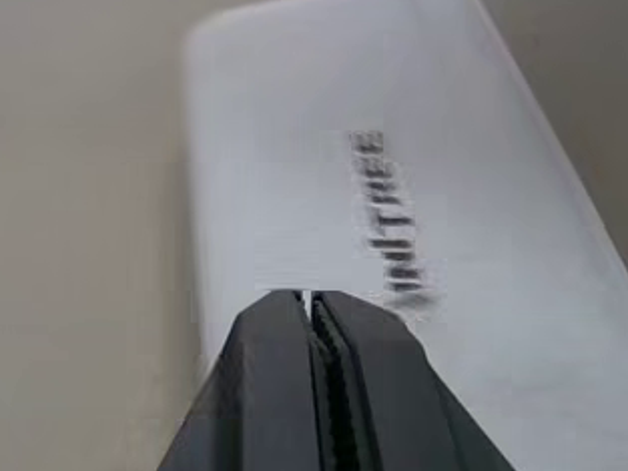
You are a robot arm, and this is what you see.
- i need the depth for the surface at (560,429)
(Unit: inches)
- 4.4 in
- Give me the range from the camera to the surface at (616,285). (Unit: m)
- 0.126 m
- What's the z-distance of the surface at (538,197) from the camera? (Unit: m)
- 0.139 m
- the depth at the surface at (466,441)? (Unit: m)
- 0.068 m
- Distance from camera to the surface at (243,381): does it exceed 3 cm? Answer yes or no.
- yes
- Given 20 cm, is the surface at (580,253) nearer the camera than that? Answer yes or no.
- yes
